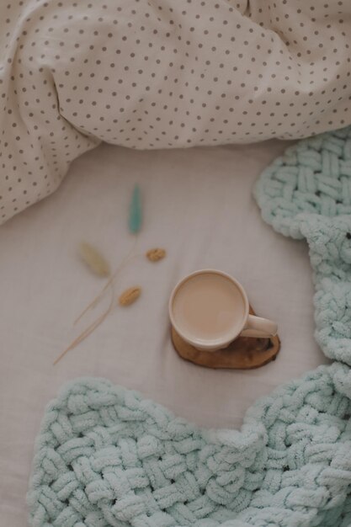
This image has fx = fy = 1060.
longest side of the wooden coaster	0.114 meters
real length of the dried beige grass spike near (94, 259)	0.049 meters
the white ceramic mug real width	0.087 meters
